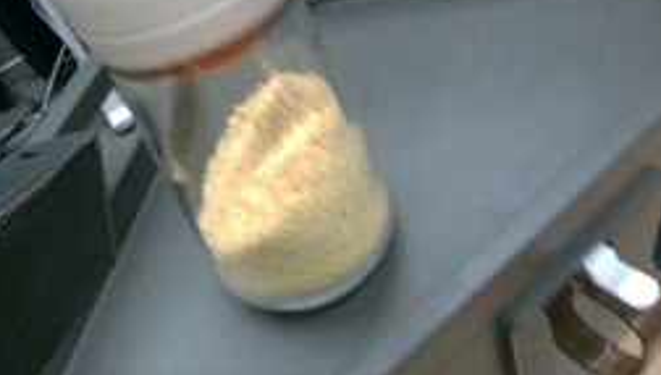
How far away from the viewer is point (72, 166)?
3.06 inches

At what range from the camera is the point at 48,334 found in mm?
76

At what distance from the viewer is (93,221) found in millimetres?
84

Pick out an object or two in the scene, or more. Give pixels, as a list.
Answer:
- grey tray (567, 59)
- grain-filled jar (258, 98)

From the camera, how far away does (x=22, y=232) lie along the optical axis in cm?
6.8

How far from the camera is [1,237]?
0.065 metres
